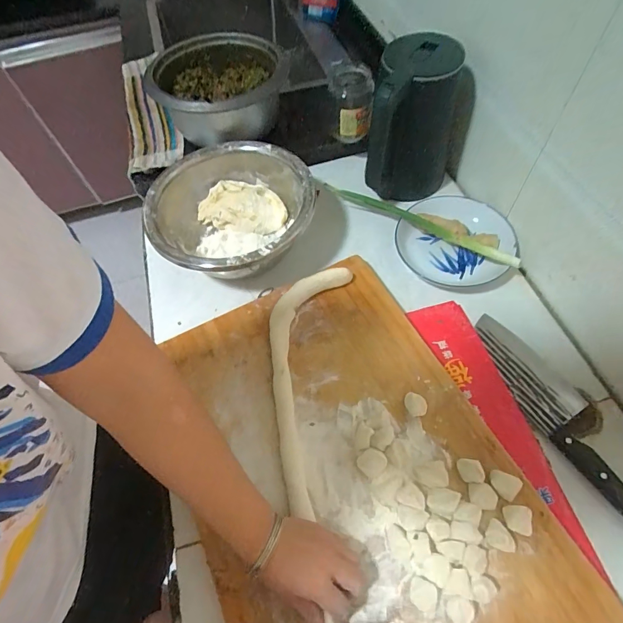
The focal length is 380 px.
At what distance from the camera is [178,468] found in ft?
1.112

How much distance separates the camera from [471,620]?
38.4 centimetres

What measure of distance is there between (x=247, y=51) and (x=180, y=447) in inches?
30.55

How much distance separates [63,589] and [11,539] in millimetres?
140

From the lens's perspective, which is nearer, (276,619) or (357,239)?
(276,619)

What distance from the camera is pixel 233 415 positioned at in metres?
0.519

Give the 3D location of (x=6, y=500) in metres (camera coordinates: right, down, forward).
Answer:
(-0.198, 0.123, 0.247)

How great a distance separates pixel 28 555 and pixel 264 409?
27.5 centimetres

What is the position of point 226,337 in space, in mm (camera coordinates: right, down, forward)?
(-129, 39, 579)

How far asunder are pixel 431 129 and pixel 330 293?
33.6 cm

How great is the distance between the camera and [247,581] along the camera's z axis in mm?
416

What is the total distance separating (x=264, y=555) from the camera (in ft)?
1.212

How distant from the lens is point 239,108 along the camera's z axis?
2.114ft

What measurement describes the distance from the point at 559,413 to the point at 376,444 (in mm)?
251

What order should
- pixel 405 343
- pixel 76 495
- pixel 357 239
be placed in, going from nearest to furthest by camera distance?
pixel 76 495 → pixel 405 343 → pixel 357 239

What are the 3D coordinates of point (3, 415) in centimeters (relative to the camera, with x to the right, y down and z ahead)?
(-18.1, 6.1, 22.3)

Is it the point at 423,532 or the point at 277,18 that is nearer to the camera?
the point at 423,532

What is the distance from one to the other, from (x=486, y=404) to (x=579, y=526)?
0.541ft

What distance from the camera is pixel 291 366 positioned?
21.44 inches

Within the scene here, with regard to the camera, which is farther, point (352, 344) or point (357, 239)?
point (357, 239)

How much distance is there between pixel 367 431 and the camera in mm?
479

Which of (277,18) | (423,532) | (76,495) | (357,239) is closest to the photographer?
(76,495)

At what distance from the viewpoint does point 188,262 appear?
0.560 m
